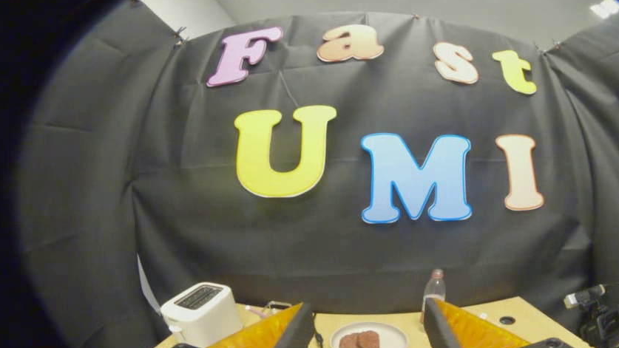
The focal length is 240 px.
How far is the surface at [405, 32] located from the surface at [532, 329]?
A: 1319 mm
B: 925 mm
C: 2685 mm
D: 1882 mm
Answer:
A
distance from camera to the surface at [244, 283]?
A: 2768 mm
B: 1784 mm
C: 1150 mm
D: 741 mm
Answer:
D
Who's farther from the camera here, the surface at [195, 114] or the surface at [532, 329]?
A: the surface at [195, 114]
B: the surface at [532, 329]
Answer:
A
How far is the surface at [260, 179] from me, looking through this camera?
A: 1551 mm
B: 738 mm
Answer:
B
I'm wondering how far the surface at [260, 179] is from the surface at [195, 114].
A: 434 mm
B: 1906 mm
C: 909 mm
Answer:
A
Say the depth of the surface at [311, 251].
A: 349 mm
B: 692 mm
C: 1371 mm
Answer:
B
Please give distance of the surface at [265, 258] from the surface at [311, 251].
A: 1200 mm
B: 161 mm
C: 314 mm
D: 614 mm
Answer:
B
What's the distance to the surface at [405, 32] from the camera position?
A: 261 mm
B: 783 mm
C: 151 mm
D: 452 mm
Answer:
B
